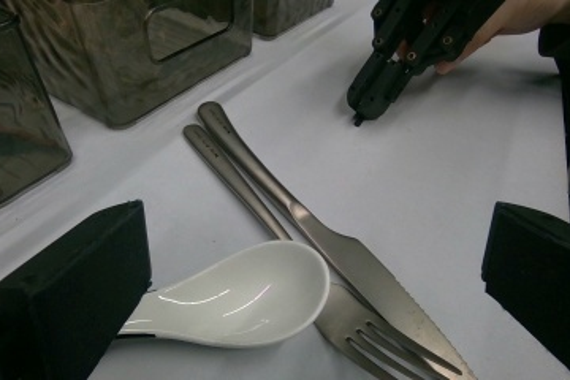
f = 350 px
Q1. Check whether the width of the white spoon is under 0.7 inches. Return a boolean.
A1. false

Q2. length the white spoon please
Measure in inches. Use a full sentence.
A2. The overall length of the white spoon works out to 2.6 inches.

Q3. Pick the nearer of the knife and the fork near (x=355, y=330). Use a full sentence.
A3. Between the fork near (x=355, y=330) and the knife, the nearer to the camera turns out to be the fork.

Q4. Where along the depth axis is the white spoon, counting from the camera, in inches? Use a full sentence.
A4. In camera coordinates, the white spoon has a depth of 5.5 inches.

